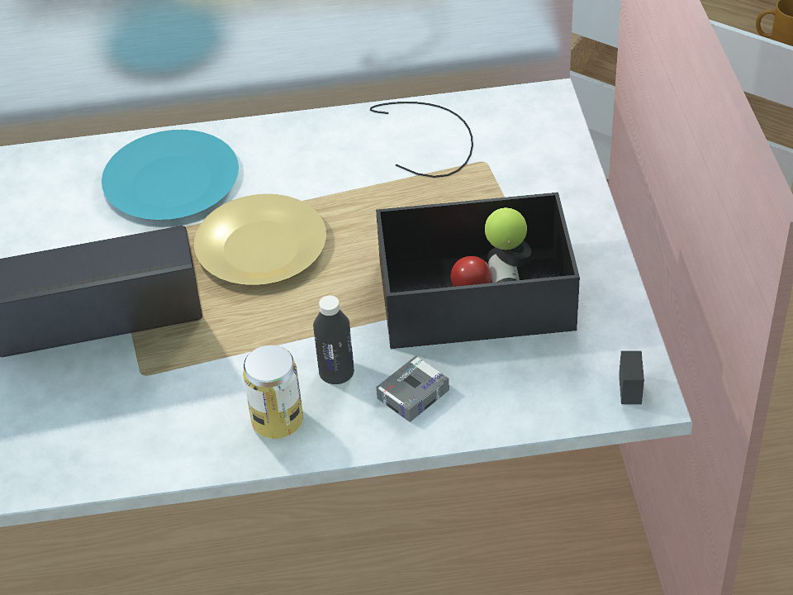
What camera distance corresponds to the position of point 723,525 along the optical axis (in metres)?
2.560

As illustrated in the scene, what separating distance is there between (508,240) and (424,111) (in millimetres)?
506

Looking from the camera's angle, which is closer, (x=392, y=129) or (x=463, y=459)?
(x=463, y=459)

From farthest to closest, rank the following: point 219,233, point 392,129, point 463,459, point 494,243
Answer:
point 392,129
point 219,233
point 494,243
point 463,459

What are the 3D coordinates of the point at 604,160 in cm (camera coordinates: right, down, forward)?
(50.3, -33.1, 370.5)

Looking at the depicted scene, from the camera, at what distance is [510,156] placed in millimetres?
2755

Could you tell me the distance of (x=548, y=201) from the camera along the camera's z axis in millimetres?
2505

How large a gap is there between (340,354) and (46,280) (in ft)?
1.838

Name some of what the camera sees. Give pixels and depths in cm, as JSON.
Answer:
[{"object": "bottle", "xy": [333, 342], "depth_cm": 232.2}]

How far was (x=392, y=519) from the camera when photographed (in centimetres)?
325.5

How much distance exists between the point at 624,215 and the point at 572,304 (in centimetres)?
66.2

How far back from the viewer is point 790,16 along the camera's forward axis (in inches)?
130.36

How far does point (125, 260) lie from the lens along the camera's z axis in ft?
8.502

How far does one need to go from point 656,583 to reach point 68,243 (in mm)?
1370

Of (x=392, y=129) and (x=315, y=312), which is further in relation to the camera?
(x=392, y=129)

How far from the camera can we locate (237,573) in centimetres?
317.7

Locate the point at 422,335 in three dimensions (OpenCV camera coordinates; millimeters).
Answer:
(41, 60, 2421)

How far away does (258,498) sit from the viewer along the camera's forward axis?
3310 millimetres
